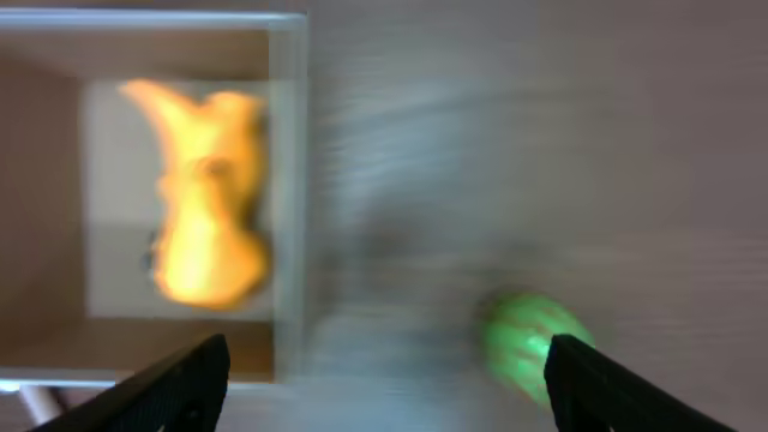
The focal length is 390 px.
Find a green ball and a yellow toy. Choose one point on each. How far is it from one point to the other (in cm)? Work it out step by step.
Green ball: pixel (529, 318), depth ≈ 24.8 cm
Yellow toy: pixel (209, 252), depth ≈ 24.0 cm
Offset in the image plane ≈ 20.6 cm
Depth offset = 24.8 − 24.0 = 0.8 cm
Distance = √(offset in the image plane² + depth offset²) = √(20.6² + 0.8²) = 20.6 cm
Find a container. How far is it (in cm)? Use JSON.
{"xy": [91, 324], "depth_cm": 28.8}
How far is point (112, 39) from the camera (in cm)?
21.9
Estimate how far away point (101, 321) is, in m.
0.294
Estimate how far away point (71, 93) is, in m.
0.290
